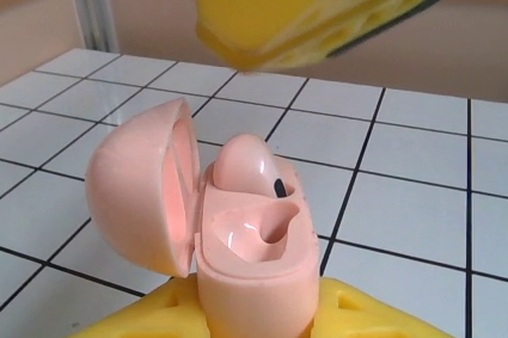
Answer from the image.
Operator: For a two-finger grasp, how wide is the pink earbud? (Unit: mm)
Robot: 12
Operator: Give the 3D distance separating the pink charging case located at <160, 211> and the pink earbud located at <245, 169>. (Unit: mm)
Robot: 28
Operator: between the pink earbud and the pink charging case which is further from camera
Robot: pink earbud
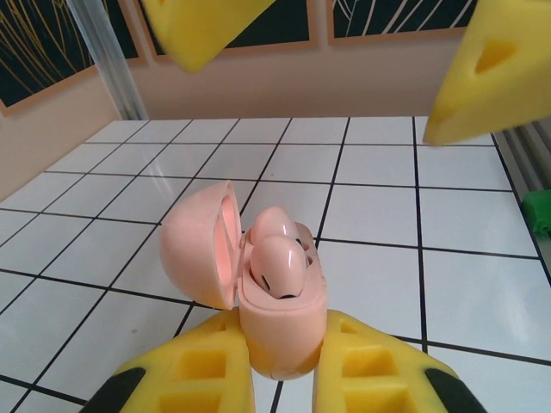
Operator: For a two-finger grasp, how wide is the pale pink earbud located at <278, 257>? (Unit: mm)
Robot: 12
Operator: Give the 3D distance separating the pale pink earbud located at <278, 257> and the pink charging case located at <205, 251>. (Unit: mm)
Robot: 15
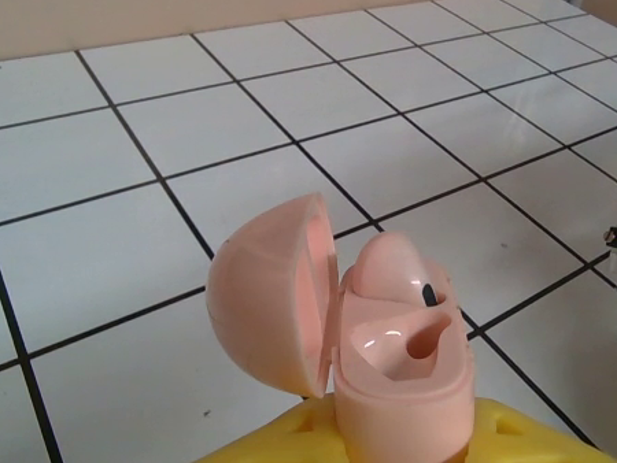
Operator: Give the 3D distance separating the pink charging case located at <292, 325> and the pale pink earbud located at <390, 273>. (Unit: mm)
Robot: 21
